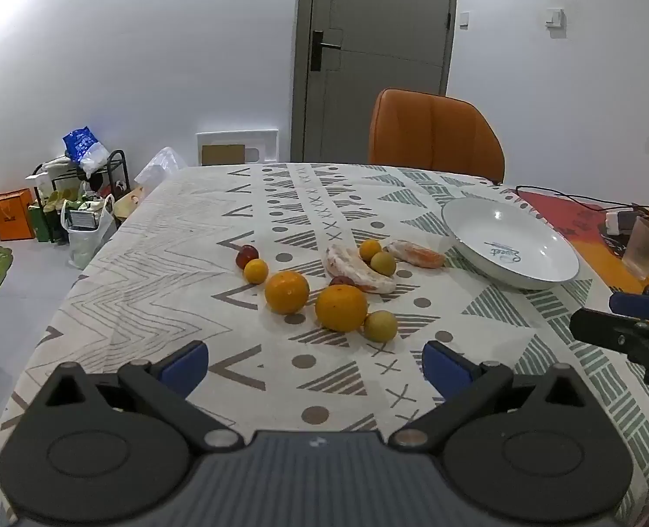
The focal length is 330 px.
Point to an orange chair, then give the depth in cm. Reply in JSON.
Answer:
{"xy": [435, 134], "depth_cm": 88.0}

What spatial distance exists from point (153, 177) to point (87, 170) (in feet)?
1.355

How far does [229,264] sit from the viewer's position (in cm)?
32.7

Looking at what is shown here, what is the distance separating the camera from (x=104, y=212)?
133.7cm

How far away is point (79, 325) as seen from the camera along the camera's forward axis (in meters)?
0.231

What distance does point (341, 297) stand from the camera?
0.836 feet

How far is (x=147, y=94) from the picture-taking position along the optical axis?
4.619ft

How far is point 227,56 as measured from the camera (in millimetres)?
1384

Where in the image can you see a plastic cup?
(644, 247)

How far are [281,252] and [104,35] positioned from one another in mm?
1868

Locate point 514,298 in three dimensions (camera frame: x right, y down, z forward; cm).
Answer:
(21.5, 3.9, 32.0)

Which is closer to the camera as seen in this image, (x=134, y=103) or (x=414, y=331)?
(x=414, y=331)

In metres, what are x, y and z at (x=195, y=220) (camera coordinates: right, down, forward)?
(-0.170, -0.058, 0.402)

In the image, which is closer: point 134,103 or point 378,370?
point 378,370

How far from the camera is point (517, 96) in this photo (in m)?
1.076

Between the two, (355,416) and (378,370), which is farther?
(378,370)

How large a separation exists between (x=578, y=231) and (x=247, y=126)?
160.6 cm

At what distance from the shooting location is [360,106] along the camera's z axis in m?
1.646

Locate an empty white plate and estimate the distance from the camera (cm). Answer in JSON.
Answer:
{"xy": [509, 249], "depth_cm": 39.8}

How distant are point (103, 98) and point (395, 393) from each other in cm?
201.2
